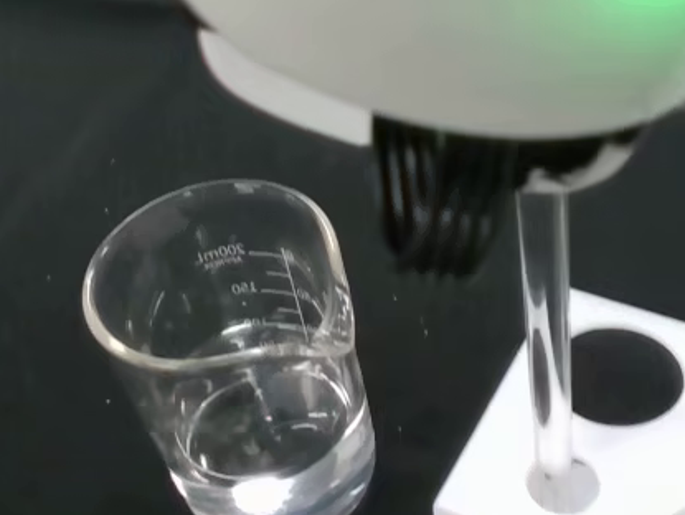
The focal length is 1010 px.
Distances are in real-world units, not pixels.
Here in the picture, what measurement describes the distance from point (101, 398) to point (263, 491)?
100 mm

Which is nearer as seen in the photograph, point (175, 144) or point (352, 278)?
point (352, 278)

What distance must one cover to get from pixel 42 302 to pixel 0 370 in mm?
34

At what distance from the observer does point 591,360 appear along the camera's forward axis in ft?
0.810

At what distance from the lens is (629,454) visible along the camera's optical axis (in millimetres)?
215

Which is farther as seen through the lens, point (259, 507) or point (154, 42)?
point (154, 42)

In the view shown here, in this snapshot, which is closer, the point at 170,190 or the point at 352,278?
the point at 352,278

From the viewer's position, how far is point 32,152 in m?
0.467

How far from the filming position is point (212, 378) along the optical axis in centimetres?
24.5

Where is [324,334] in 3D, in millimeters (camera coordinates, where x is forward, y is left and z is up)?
(255, 5, -20)

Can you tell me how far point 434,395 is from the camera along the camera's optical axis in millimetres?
344

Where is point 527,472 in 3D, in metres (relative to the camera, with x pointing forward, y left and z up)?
(0.216, -0.040, -0.047)

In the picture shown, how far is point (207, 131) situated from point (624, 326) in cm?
26.3

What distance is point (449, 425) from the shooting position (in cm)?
33.4

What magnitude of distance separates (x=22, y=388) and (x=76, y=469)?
1.78 inches

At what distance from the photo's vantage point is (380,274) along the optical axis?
1.265 feet

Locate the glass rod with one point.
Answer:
[545,332]

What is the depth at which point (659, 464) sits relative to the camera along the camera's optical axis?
0.698 ft
